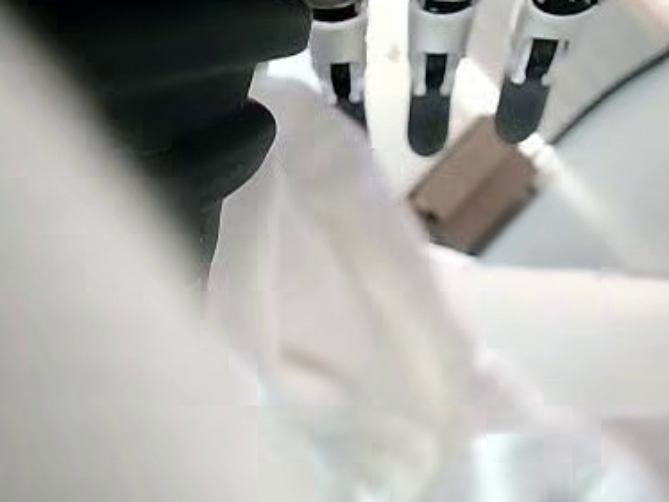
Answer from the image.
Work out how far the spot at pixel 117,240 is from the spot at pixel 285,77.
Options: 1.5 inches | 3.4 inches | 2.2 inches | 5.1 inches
2.2 inches
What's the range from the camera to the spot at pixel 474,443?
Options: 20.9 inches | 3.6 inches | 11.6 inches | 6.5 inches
6.5 inches
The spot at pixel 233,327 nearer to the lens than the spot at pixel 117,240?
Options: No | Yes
No
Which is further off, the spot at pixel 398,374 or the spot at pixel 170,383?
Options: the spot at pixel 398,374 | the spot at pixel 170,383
the spot at pixel 398,374
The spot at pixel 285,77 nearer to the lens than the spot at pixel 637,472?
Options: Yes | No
Yes
